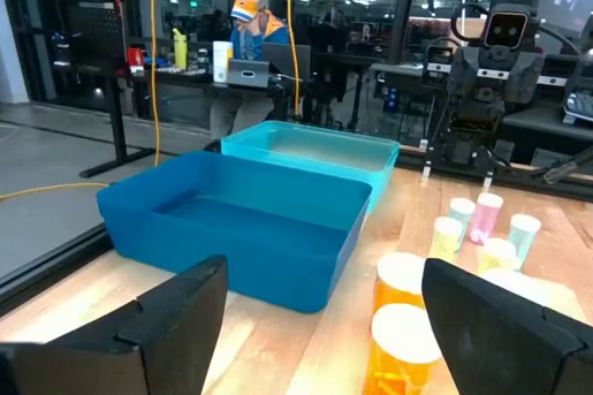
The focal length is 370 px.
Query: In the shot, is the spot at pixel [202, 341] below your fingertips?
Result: Yes.
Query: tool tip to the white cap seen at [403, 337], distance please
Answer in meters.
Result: It's 0.14 m.
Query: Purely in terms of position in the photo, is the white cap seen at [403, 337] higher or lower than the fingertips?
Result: In the photo, the white cap seen at [403, 337] appears lower than the fingertips.
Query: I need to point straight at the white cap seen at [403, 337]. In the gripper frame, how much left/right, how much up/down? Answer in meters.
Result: Move the gripper 0.06 m to the right and 0.09 m down.
